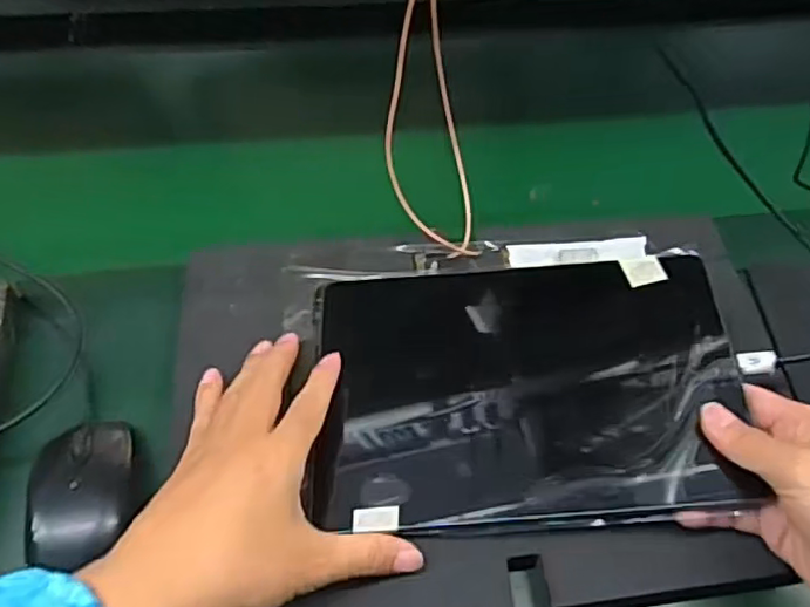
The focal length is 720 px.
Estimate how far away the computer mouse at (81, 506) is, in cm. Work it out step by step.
Opposite edges: (80, 424), (80, 568)
Physical size ≈ 8.3 cm
Size in pixels = 568 - 424 = 144 px
Distance from the camera = focal length × physical size / size in pixels = 720 × 8.3 / 144 = 41.5 cm
